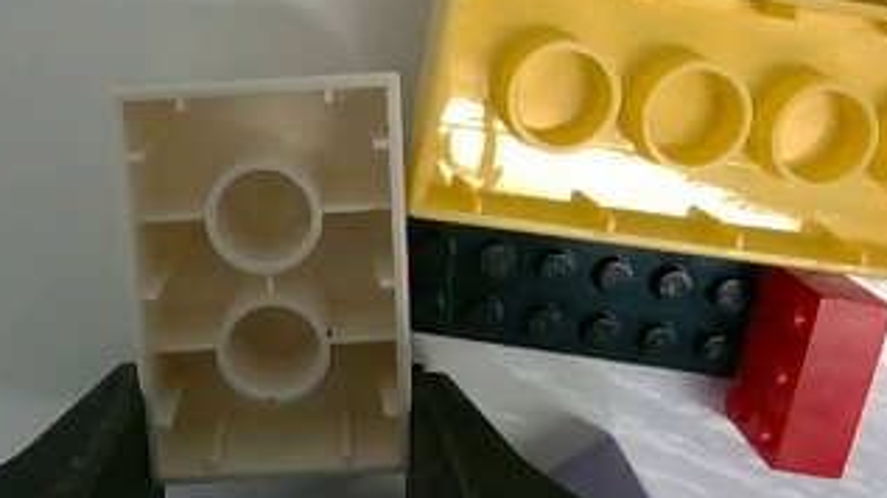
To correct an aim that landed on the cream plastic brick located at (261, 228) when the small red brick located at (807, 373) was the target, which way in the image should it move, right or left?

Right

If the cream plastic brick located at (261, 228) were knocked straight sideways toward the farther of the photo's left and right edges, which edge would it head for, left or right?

Right

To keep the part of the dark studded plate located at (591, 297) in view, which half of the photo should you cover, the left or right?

Left

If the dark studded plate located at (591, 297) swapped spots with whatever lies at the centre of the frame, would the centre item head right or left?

Right

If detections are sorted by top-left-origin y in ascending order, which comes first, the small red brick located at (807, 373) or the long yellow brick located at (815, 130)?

The long yellow brick

